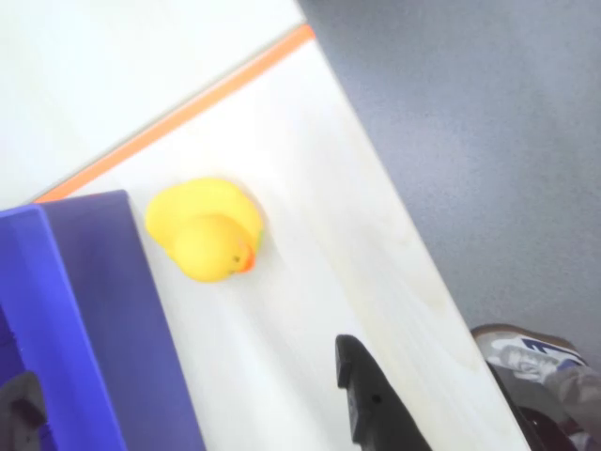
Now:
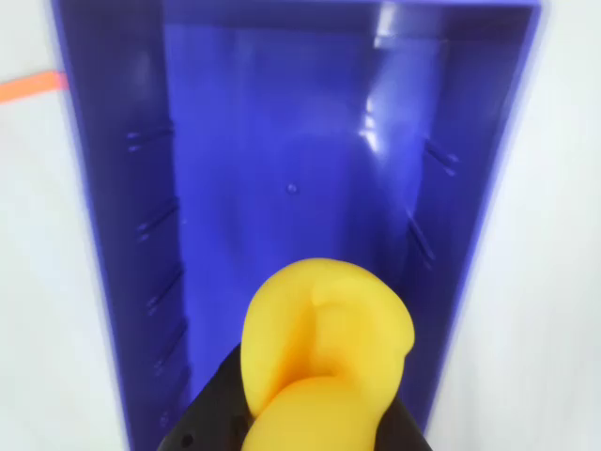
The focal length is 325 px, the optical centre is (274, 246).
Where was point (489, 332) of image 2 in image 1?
[278, 403]
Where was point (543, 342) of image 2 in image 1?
[324, 400]
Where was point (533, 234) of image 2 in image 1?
[275, 312]
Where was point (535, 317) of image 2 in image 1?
[307, 379]
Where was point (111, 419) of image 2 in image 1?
out of view
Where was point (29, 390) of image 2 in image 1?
out of view
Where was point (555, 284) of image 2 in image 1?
[309, 347]
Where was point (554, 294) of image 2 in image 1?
[313, 356]
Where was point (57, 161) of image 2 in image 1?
out of view
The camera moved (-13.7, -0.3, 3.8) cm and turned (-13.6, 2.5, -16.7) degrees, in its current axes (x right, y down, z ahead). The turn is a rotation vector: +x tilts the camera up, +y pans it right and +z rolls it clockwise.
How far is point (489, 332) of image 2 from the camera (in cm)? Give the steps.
In image 1: (278, 403)
Lens distortion: small
Without the rotation = (278, 403) rotated by (13.6, -2.5, 16.7) degrees = (233, 311)
Disparity in x = 233 − 489 = -256 px
Pixels from centre = 233 − 274 = -41 px
Depth = (focal length × move right − pixels from centre × move ahead) / disparity = (325 × (-13.7) − (-41) × 3.8) / (-256) = (-4452.5 − (-155.8)) / (-256) = -4296.7 / (-256) = 16.8 cm
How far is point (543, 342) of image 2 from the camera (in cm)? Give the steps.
In image 1: (324, 400)
Lens distortion: small
Without the rotation = (324, 400) rotated by (13.6, -2.5, 16.7) degrees = (274, 319)
Disparity in x = 274 − 543 = -269 px
Pixels from centre = 274 − 274 = 0 px
Depth = (focal length × move right − pixels from centre × move ahead) / disparity = (325 × (-13.7) − 0 × 3.8) / (-269) = (-4452.5 − 0) / (-269) = -4452.5 / (-269) = 16.6 cm
